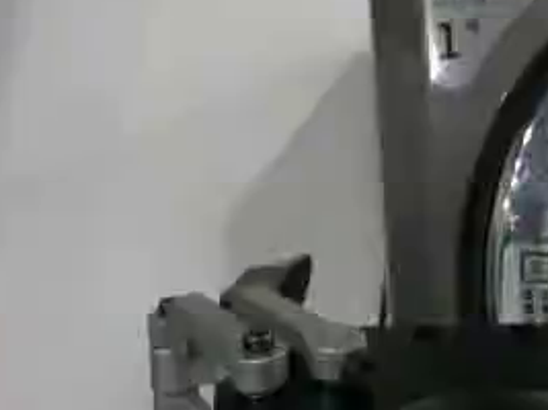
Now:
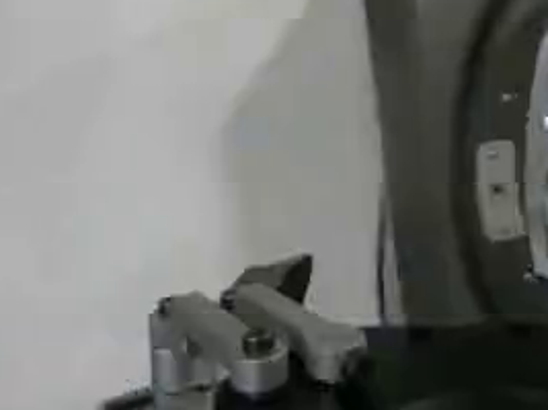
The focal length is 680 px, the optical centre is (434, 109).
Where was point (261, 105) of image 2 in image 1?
[266, 199]
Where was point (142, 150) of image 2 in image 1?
[142, 239]
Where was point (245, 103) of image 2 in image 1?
[250, 196]
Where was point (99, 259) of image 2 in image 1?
[86, 351]
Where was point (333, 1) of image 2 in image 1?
[345, 98]
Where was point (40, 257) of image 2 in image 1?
[25, 346]
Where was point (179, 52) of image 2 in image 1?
[189, 141]
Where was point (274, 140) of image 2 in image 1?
[276, 235]
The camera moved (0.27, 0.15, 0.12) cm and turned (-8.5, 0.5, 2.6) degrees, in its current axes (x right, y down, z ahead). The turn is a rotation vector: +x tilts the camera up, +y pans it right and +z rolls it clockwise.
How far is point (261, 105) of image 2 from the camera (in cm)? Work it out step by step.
Same point in image 1: (266, 199)
Lens distortion: small
With the camera's turn undone = (266, 199) rotated by (8.5, -0.5, -2.6) degrees = (263, 105)
Parallax in x = 263 - 261 = 2 px, too small to triangulate
Depth by eye ≈ 125.5 cm
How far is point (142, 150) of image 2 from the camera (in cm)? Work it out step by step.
Same point in image 1: (142, 239)
Lens distortion: small
With the camera's turn undone = (142, 239) rotated by (8.5, -0.5, -2.6) degrees = (144, 150)
Parallax in x = 144 - 142 = 2 px, too small to triangulate
Depth by eye ≈ 123.6 cm
